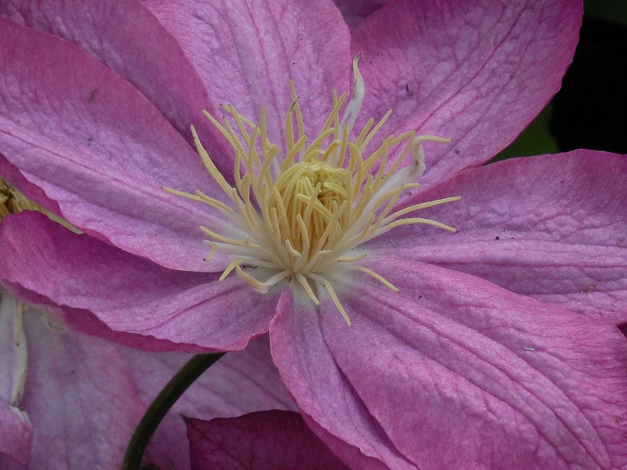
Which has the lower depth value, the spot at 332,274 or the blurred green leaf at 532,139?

The nearer one is the spot at 332,274.

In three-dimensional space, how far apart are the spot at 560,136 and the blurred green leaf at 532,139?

I'd say 0.011 meters.

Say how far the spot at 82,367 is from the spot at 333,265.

About 0.041 meters, straight-line.

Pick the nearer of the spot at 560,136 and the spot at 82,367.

Pretty sure it's the spot at 82,367.

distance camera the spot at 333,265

0.180 meters or so.

